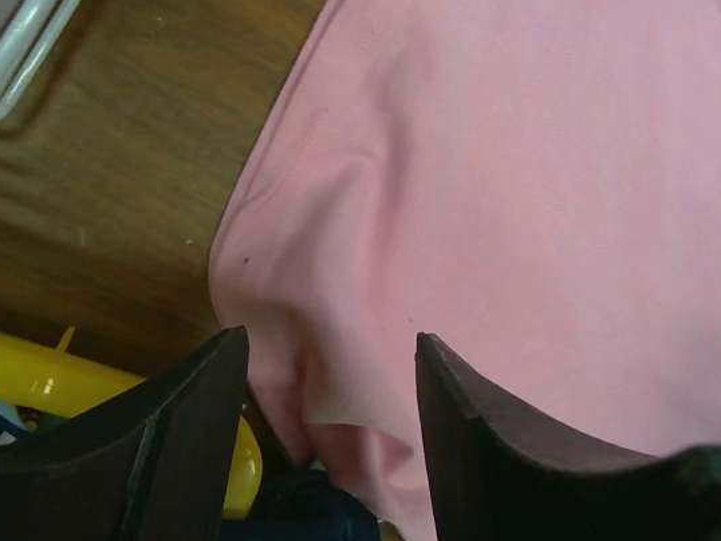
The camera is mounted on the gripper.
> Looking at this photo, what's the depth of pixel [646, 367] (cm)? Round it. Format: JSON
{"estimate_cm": 29}
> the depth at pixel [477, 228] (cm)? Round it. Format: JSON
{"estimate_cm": 24}
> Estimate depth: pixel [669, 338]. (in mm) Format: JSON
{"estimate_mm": 297}
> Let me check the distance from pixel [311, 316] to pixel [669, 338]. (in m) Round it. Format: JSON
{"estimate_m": 0.21}
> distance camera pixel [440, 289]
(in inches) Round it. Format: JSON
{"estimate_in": 9}
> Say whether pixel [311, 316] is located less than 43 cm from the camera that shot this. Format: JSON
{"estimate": true}
